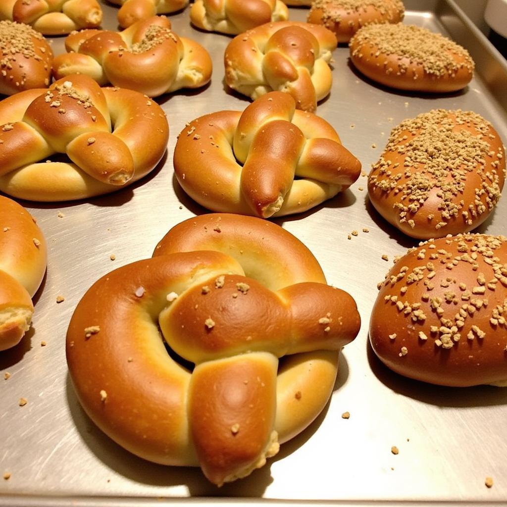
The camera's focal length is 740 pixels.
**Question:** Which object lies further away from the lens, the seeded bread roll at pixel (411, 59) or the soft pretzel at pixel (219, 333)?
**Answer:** The seeded bread roll, I'd say.

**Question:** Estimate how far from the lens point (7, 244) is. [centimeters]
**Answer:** The camera is 36.6 centimeters from point (7, 244).

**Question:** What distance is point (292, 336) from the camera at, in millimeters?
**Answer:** Depth: 327 millimeters.

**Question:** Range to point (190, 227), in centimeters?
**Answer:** I'd say 36.8 centimeters.

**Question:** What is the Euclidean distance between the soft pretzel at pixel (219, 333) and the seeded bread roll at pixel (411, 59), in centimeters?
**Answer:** 28.5 centimeters or so.

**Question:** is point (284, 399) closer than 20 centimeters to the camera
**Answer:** no

